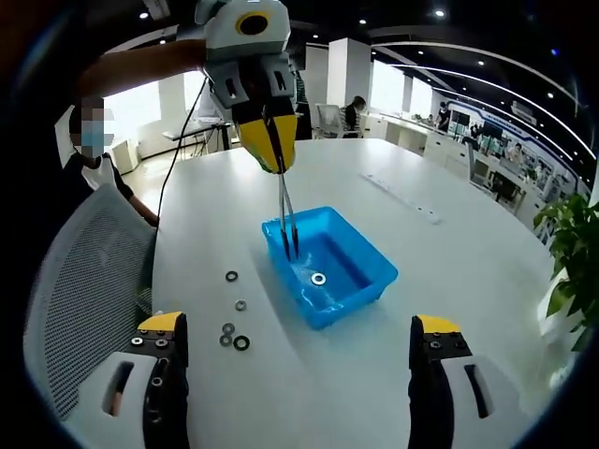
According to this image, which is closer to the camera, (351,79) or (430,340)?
(430,340)

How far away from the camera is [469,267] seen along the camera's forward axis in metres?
0.282

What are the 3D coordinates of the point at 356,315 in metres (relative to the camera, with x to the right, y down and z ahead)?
(0.070, 0.109, 0.228)

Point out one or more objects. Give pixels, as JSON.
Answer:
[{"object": "mesh chair", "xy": [84, 282]}]

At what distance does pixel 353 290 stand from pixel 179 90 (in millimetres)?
4774

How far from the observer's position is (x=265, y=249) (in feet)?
1.048

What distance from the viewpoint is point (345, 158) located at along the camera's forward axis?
71.2cm

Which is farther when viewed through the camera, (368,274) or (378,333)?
(368,274)

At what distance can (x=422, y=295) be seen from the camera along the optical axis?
0.246 metres

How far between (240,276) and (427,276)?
0.978 feet

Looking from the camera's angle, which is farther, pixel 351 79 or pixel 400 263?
pixel 351 79

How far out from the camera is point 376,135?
300.9 cm

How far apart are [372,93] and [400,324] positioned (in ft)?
17.080

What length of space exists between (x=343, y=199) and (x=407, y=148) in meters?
3.291

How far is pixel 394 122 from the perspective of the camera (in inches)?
106.37

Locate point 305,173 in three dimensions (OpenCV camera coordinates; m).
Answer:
(0.015, -0.167, 0.574)

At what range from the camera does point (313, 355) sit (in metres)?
0.186

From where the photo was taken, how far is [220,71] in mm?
126
